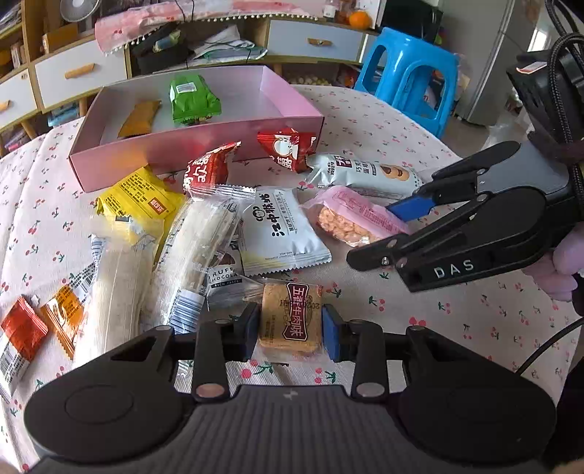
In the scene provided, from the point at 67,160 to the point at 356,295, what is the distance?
1.121ft

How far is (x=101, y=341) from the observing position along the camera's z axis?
0.11 meters

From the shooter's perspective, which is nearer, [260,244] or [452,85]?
[260,244]

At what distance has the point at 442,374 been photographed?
2.38 inches

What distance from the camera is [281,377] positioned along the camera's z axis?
0.14 metres

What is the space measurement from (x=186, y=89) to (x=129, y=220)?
0.645 feet

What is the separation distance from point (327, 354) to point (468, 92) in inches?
75.78

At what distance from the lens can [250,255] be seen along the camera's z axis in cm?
17.8

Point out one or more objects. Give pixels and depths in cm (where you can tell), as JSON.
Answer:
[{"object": "green packet", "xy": [193, 98], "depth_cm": 25.8}, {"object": "pink box", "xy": [204, 150]}, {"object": "yellow packet", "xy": [142, 204], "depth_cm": 17.5}, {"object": "pink packet", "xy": [347, 219], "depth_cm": 19.3}, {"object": "grey biscuit packet", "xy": [365, 173], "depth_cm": 23.5}, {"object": "blue stool", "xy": [412, 77]}]

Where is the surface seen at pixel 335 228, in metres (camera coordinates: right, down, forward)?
(0.034, -0.015, 0.200)

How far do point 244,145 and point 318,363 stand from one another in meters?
0.20

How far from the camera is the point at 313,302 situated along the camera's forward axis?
149 mm

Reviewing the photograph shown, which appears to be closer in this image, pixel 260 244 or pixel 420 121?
pixel 260 244

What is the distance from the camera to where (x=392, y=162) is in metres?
0.30

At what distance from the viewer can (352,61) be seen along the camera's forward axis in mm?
1058

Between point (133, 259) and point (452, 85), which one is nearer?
point (133, 259)

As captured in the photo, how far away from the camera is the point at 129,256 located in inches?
5.55

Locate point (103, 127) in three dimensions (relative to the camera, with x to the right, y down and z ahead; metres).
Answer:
(-0.239, -0.154, 0.263)
